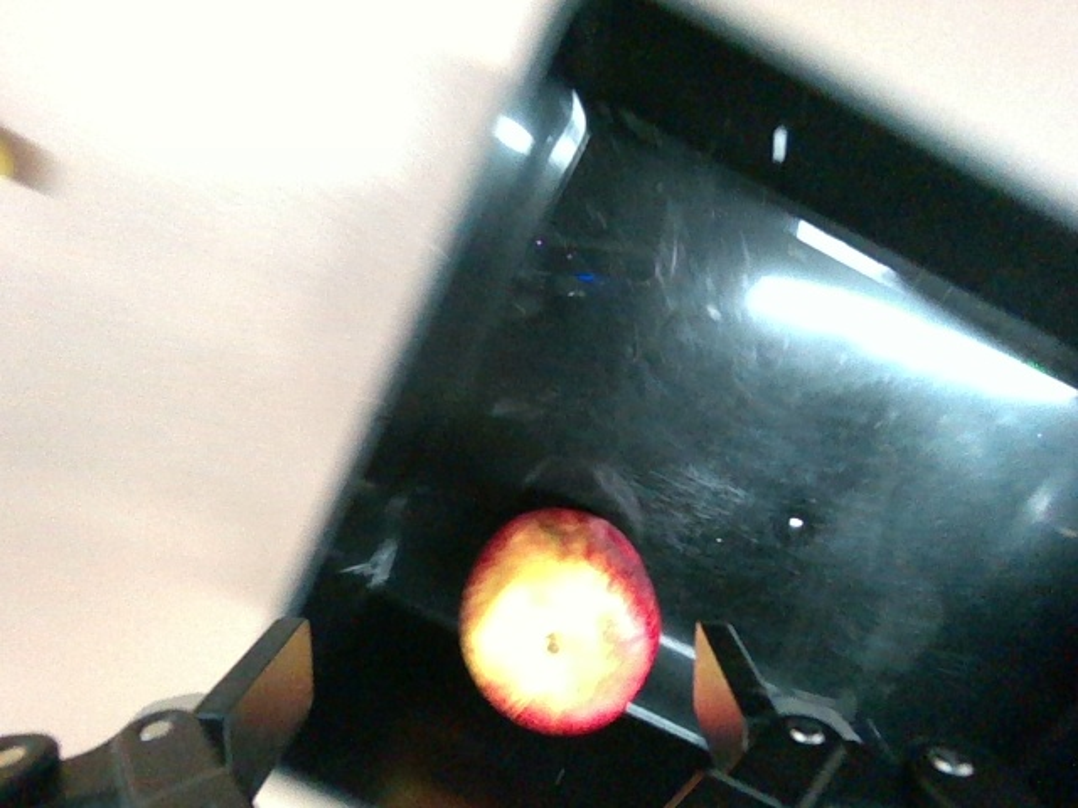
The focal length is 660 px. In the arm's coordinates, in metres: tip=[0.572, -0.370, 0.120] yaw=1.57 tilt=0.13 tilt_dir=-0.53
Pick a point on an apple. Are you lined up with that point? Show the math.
Apple: at (560, 618)
Where the gripper would land: (530, 533)
Gap right in the image ~ 0.012 m
Gap up in the image ~ -0.024 m
Image right, in the arm's axes = (cos(yaw), sin(yaw)) = (cos(1.57), sin(1.57)) = (0.001, 1.000)
Image up, in the arm's axes = (-sin(yaw), cos(yaw)) = (-1.000, 0.001)
Move = gap right * image right + gap up * image up = 0.012 * (0.001, 1.000) + (-0.024) * (-1.000, 0.001) = (0.024, 0.012) m
Target = tip + move = (0.572, -0.370) + (0.024, 0.012) = (0.596, -0.358) m
Distance to move = sqrt(0.024**2 + 0.012**2) = 0.027 m
Lined up (within 0.02 m)? 0.027 >= 0.02, so no
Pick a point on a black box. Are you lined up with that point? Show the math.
Black box: at (807, 438)
Where the gripper would land: (530, 533)
Gap right in the image ~ 0.112 m
Gap up in the image ~ 0.027 m
Image right, in the arm's axes = (cos(yaw), sin(yaw)) = (cos(1.57), sin(1.57)) = (0.001, 1.000)
Image up, in the arm's axes = (-sin(yaw), cos(yaw)) = (-1.000, 0.001)
Move = gap right * image right + gap up * image up = 0.112 * (0.001, 1.000) + 0.027 * (-1.000, 0.001) = (-0.027, 0.112) m
Target = tip + move = (0.572, -0.370) + (-0.027, 0.112) = (0.545, -0.258) m
Distance to move = sqrt((-0.027)**2 + 0.112**2) = 0.115 m
Lined up (within 0.02 m)? 0.115 >= 0.02, so no
